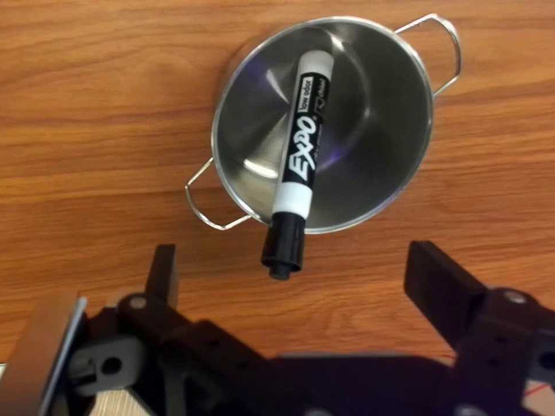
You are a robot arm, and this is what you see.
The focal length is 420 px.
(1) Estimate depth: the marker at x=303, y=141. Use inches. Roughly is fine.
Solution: 8
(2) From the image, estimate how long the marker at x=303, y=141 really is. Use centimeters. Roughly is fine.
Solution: 12
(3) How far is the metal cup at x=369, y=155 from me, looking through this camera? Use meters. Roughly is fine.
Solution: 0.23
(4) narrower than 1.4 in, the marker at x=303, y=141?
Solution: Yes.
